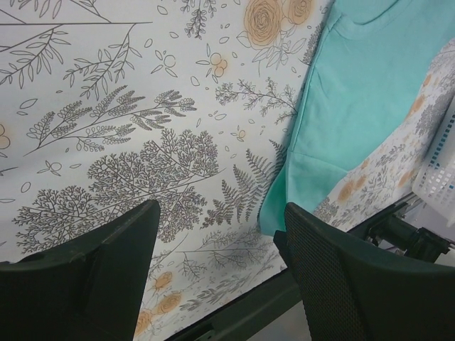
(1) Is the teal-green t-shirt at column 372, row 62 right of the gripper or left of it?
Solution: Right.
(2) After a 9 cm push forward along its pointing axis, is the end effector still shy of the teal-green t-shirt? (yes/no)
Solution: Yes.
